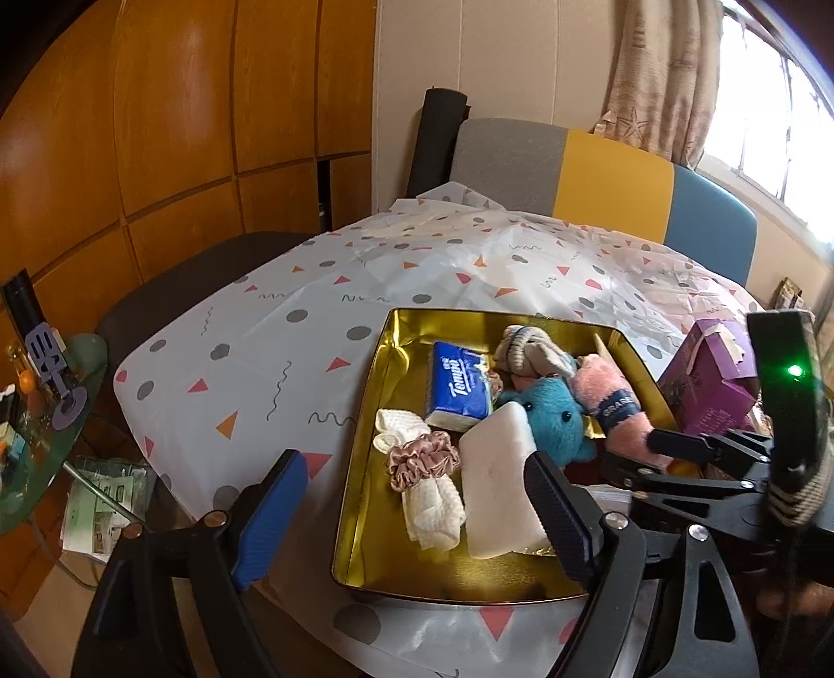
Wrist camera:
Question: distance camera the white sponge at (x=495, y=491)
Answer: It's about 184 mm away.

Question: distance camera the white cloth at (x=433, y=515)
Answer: It's about 194 mm away.

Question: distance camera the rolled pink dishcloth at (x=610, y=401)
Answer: It's about 224 mm away.

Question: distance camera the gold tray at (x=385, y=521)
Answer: It's about 211 mm away.

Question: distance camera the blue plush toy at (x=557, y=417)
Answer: It's about 212 mm away.

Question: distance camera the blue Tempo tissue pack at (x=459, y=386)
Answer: It's about 253 mm away.

